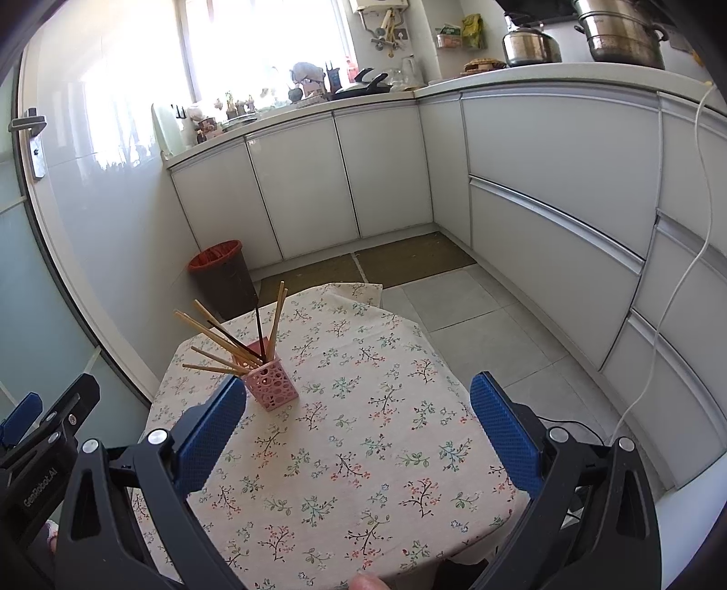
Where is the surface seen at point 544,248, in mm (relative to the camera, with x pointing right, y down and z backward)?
(518, -143, -651)

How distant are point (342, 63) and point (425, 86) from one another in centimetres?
57.5

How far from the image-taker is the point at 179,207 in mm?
1074

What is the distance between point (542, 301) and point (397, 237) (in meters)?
0.88

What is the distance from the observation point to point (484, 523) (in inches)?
9.24

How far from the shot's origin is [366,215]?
134.2 centimetres

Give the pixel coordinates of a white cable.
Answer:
[685, 274]

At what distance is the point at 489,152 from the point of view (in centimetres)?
74.0

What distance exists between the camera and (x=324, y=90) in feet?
4.28

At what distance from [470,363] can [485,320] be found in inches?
7.90

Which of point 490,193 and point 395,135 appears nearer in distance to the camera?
point 490,193

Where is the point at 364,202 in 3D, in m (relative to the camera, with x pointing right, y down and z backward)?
(0.026, -0.472, -1.297)

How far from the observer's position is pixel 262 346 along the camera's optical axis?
0.44 metres

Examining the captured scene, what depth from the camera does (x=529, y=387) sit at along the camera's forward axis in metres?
0.64

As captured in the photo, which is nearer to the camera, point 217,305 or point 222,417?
point 222,417

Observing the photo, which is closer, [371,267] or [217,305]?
[217,305]

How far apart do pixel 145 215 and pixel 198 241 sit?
429 millimetres

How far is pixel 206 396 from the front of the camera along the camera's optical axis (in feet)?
1.63
